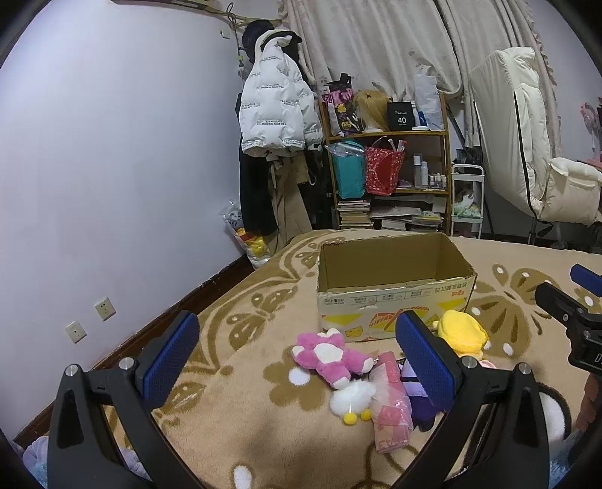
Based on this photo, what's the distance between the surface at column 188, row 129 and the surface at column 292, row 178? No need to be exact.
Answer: 0.68 m.
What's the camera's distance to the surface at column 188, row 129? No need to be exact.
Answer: 1.09 m.
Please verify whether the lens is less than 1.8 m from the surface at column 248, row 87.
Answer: Yes.
